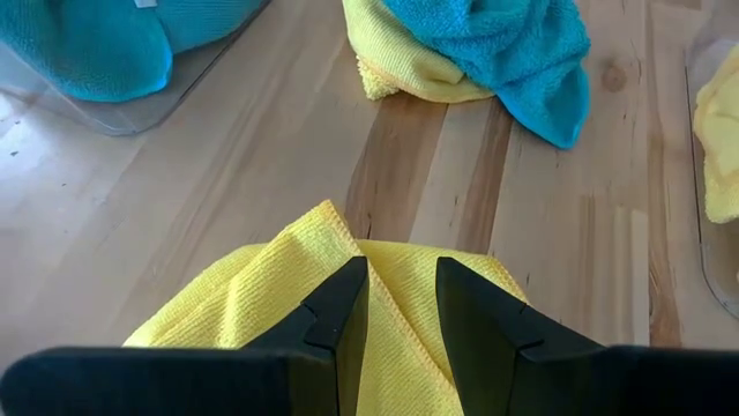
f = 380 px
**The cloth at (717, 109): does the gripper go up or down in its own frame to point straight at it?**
Up

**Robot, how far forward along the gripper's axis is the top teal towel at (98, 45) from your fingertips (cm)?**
14.6 cm

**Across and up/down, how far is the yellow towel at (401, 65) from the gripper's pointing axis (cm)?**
0.7 cm right, 6.2 cm up

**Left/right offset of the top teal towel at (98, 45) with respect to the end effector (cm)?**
17.5 cm left

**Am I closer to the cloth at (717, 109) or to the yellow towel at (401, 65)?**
The yellow towel

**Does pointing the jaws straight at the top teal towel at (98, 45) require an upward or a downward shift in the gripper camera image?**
Up

